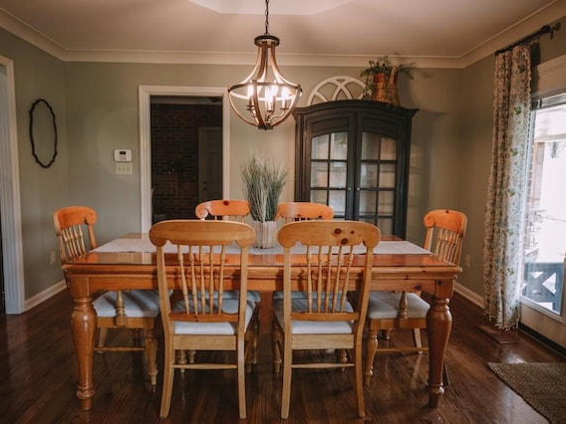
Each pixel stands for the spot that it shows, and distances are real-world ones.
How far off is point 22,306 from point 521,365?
3721 millimetres

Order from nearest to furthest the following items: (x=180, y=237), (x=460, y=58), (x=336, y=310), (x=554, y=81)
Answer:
(x=180, y=237) < (x=336, y=310) < (x=554, y=81) < (x=460, y=58)

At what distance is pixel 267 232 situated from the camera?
86.0 inches

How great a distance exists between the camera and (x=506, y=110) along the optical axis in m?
3.00

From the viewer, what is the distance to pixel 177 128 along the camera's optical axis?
6.18 metres

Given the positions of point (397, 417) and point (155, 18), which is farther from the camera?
point (155, 18)

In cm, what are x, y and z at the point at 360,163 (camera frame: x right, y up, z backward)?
(72, 45, -357)

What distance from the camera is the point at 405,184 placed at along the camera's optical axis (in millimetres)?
3642

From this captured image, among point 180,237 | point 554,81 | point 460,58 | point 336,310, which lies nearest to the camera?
point 180,237

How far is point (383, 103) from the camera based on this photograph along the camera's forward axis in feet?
11.6

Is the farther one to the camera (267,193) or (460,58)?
(460,58)

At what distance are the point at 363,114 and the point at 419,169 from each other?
963mm

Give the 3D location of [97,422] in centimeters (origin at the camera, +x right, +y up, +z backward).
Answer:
(-87, -99, -175)

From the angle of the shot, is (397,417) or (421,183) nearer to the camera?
(397,417)

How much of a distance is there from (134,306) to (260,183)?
0.94m

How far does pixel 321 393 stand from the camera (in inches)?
80.4

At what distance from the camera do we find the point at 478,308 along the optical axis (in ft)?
11.3

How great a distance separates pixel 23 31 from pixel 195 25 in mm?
1420

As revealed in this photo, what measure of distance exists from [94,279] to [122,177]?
2310mm

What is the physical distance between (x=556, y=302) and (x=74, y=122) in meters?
4.46

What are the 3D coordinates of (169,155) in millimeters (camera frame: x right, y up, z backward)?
(-1870, 928, -6192)

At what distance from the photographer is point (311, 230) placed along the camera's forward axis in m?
1.63

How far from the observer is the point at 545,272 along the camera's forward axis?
291cm
